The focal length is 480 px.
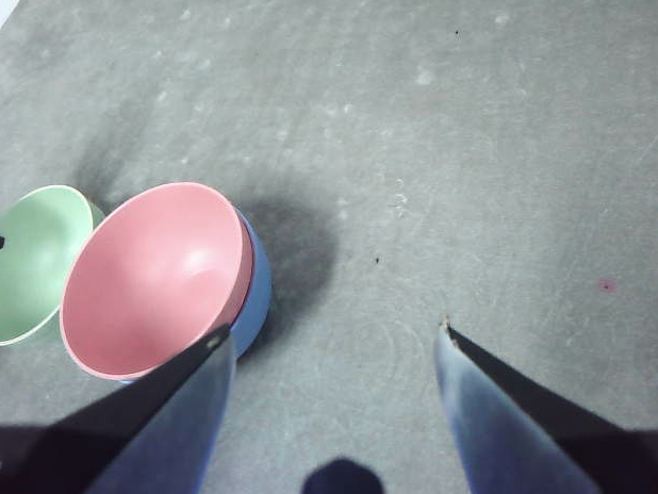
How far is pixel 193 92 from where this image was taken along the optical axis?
549 millimetres

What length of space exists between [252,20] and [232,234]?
32.4 cm

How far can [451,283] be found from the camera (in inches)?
13.66

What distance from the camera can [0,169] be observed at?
622mm

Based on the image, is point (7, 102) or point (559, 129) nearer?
point (559, 129)

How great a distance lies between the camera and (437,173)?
1.279 ft

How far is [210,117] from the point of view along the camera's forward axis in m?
0.520

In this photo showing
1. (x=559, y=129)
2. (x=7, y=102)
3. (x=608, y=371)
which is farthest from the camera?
(x=7, y=102)

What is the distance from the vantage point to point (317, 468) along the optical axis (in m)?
0.328

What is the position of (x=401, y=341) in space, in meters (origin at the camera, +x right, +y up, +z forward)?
(0.052, -0.067, 0.343)

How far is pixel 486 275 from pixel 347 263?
0.350 ft

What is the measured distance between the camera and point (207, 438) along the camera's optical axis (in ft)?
0.361

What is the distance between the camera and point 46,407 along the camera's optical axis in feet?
1.423

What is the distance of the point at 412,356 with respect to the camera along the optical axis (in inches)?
13.22

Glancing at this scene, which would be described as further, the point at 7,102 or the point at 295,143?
the point at 7,102

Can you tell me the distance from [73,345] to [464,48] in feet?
1.298

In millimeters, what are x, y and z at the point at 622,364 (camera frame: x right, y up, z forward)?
(176, -71, 288)

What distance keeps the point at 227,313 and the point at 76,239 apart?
26.4cm

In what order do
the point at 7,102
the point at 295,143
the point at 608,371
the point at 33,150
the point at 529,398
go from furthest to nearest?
the point at 7,102, the point at 33,150, the point at 295,143, the point at 608,371, the point at 529,398

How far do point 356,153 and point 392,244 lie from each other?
0.100 m

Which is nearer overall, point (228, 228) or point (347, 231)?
point (228, 228)

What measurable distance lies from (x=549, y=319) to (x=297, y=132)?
0.281 metres

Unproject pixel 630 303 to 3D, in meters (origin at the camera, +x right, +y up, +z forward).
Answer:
(0.189, -0.036, 0.300)
